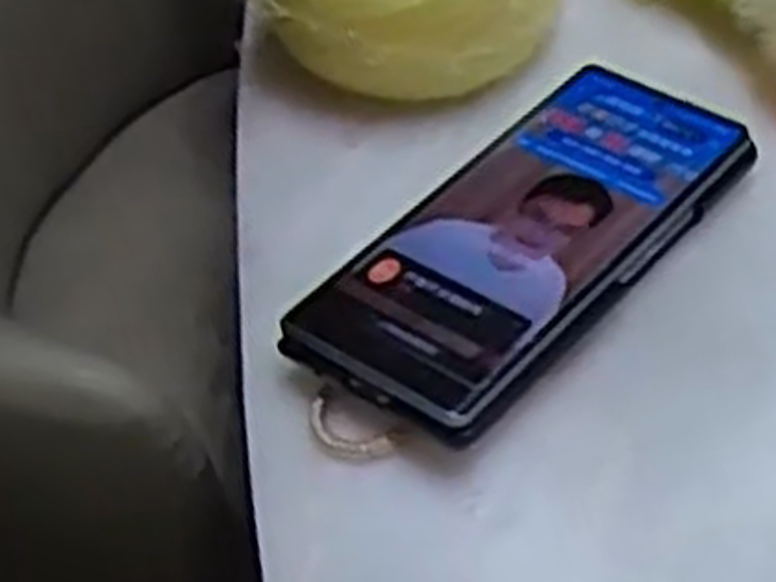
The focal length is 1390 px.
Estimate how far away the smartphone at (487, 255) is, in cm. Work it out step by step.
Edge pixels: (358, 397), (672, 95)
True span parallel to the image plane ≈ 14.2 cm
Span in pixels = √((672 − 358)² + (397 − 95)²) = 436 px
Depth = focal length × true span ÷ span in pixels = 1390 × 14.2 ÷ 436 = 45.3 cm
